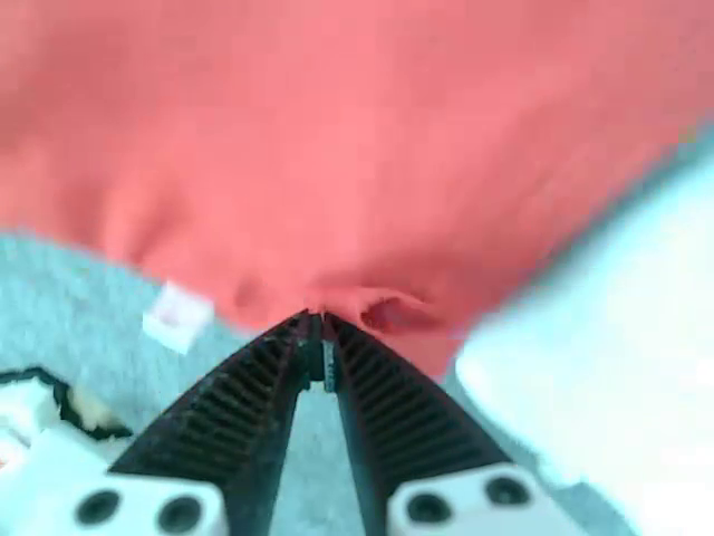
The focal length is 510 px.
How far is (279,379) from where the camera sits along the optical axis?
103 mm

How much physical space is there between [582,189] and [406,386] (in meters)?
0.068

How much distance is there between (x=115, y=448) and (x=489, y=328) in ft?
0.649

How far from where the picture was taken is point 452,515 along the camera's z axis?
0.074 meters

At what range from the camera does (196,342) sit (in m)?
0.209

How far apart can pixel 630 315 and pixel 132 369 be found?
19.7 cm

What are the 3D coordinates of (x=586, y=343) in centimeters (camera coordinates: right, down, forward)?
(6.9, 2.4, 14.9)

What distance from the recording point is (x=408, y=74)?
0.396 feet

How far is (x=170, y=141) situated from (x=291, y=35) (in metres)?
0.046

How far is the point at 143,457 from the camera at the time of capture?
0.081 metres

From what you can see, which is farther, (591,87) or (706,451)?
(706,451)

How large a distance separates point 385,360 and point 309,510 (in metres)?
0.192

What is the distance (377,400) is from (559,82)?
8.2 cm

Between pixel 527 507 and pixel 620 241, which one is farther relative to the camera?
pixel 620 241

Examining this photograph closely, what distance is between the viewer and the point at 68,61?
13.5cm

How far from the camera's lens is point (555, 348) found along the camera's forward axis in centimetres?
15.1

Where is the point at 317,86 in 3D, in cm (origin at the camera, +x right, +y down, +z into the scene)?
(-0.8, -4.3, 12.6)

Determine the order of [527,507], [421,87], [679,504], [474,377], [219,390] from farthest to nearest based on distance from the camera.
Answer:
[679,504]
[474,377]
[421,87]
[219,390]
[527,507]

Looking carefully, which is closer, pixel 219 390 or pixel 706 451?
pixel 219 390

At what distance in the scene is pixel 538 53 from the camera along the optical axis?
114 mm

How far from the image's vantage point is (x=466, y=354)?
15.7 cm

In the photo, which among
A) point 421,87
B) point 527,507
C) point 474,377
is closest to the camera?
point 527,507

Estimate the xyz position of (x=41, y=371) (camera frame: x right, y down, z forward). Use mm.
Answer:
(-146, 52, 240)
